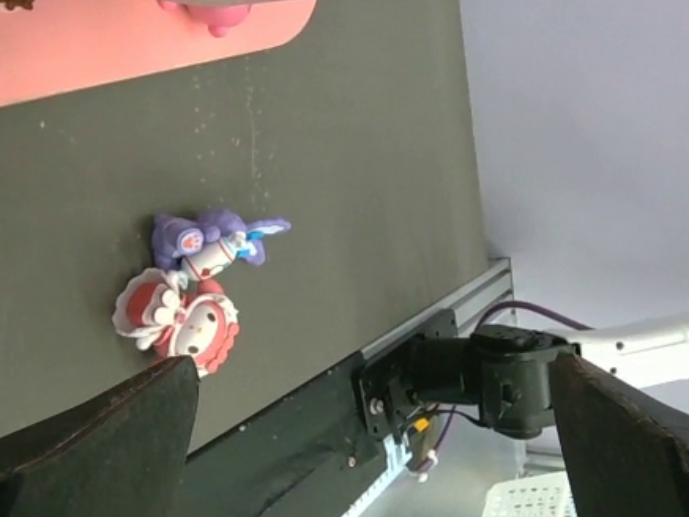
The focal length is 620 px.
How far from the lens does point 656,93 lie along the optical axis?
69.2 cm

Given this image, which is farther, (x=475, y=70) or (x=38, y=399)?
(x=475, y=70)

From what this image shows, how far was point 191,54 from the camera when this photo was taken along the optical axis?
342mm

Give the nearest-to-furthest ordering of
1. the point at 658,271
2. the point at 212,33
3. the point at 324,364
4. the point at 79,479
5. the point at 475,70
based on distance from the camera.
the point at 79,479 < the point at 212,33 < the point at 324,364 < the point at 658,271 < the point at 475,70

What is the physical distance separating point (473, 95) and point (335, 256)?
407 mm

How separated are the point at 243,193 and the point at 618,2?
52.9cm

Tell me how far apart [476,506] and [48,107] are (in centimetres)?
62.3

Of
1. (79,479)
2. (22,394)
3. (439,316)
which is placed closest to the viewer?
(79,479)

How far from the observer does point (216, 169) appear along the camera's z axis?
0.39 meters

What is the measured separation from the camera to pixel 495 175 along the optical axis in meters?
0.81

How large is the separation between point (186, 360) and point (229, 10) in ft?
0.78

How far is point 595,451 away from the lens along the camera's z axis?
0.377 ft

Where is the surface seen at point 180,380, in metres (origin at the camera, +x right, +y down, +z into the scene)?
(-0.037, 0.027, 0.138)

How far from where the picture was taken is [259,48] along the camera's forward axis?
391 mm

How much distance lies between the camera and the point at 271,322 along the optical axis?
1.408 ft

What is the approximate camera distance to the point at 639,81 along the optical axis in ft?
2.29

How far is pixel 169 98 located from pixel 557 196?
1.824 feet

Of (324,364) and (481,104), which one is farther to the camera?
(481,104)

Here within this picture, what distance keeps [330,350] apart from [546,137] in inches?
17.57

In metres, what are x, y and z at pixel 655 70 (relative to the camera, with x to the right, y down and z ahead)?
(0.350, -0.212, 0.688)

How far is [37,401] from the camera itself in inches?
11.35

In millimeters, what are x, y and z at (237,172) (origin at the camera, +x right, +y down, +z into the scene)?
(-70, -55, 408)

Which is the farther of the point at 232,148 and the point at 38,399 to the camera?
the point at 232,148
